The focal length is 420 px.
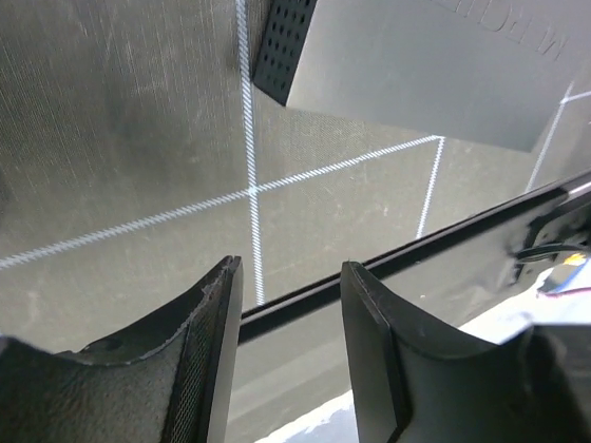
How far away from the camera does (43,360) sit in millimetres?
38

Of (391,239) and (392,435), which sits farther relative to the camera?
(391,239)

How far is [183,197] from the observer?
15.8cm

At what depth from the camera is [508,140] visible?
0.201m

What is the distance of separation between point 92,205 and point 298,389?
0.629 ft

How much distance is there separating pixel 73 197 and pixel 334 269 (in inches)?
5.42

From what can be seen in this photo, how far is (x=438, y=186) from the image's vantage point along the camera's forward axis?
23.7 cm

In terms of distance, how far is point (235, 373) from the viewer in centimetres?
23.2

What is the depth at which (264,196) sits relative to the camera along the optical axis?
17.8 cm

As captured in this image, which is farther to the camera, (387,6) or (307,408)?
(307,408)

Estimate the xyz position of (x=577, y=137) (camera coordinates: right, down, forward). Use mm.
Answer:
(202, -60, 290)

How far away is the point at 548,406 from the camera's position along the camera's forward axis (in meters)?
0.035

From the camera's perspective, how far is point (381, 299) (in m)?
0.104

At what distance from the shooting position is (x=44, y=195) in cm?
13.2

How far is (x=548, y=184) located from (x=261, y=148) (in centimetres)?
25.2

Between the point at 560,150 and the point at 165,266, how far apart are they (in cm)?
27.7

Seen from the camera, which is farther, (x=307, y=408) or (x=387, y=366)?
(x=307, y=408)

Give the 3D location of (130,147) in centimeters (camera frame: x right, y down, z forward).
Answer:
(-5.5, -2.5, 13.7)

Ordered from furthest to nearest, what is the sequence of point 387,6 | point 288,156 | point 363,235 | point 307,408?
1. point 307,408
2. point 363,235
3. point 288,156
4. point 387,6

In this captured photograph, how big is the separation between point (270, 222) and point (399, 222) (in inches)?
3.40

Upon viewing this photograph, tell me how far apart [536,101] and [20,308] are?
23.7 cm

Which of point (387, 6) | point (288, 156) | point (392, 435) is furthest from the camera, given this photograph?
point (288, 156)

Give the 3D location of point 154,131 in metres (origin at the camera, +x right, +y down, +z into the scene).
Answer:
(-0.047, -0.030, 0.139)
